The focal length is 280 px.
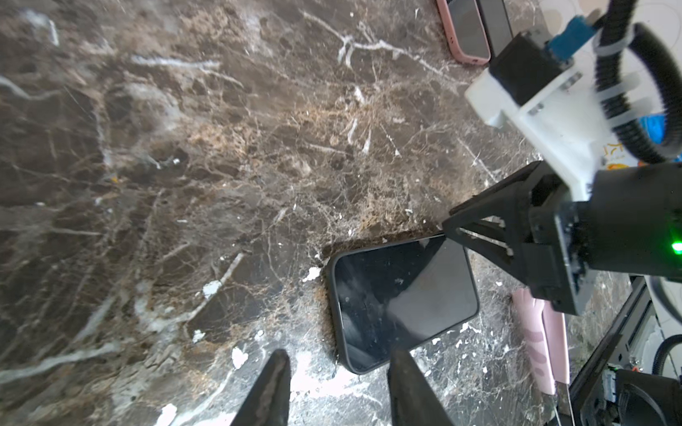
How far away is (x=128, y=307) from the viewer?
0.447 ft

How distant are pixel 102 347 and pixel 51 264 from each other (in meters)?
0.042

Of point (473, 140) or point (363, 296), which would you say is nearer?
point (363, 296)

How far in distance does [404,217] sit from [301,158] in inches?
4.00

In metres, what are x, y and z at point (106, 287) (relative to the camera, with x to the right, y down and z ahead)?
(-0.111, 0.033, 0.133)

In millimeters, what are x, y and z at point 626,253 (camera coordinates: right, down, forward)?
(151, 20, 148)

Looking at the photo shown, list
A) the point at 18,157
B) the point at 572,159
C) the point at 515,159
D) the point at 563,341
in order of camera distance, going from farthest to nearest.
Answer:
1. the point at 515,159
2. the point at 563,341
3. the point at 572,159
4. the point at 18,157

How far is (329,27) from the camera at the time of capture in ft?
0.779

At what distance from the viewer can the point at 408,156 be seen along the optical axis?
0.260 meters

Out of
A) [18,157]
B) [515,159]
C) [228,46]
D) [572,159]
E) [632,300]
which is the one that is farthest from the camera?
[632,300]

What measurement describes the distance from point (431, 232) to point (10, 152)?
0.270 meters

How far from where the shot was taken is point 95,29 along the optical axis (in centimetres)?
14.8

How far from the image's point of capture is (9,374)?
11.3 centimetres

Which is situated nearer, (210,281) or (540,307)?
(210,281)

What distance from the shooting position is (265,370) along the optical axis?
82mm

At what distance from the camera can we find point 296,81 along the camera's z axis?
210 mm

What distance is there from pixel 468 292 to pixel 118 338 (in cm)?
26.1

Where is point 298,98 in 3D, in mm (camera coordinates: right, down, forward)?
(-32, -80, 208)

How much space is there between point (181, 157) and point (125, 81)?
1.83 inches

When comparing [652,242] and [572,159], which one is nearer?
[652,242]

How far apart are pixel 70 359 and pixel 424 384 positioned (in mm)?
149

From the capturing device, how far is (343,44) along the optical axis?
24.3cm

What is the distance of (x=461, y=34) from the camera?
334 mm
